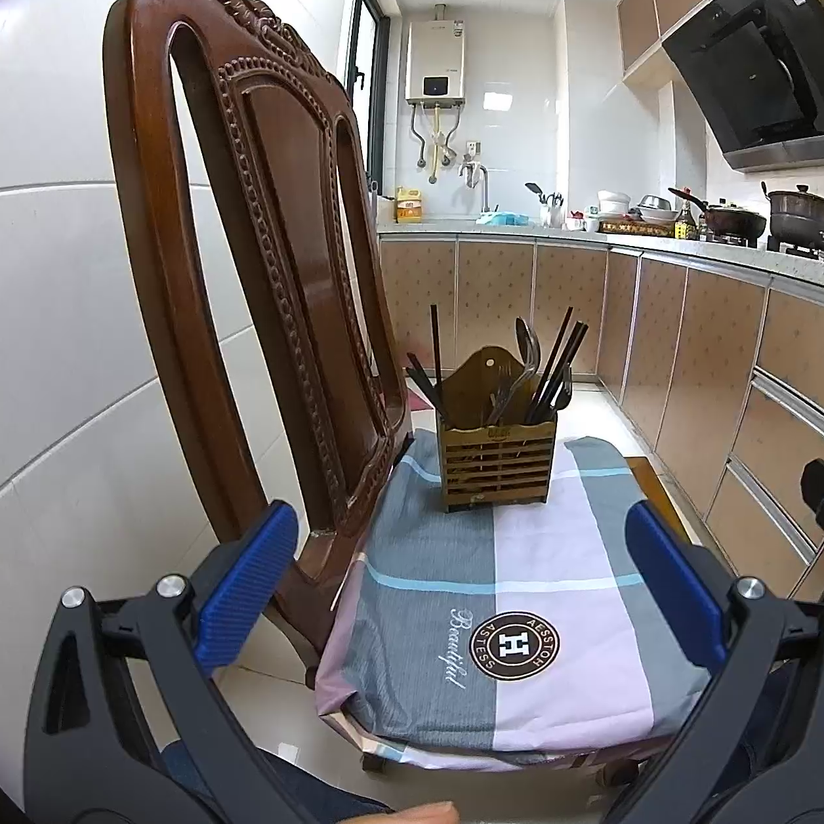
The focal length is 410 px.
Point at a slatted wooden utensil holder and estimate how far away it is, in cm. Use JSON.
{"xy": [501, 464], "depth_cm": 48.9}
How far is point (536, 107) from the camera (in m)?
1.94
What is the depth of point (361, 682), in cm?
25.7
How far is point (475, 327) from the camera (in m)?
2.01
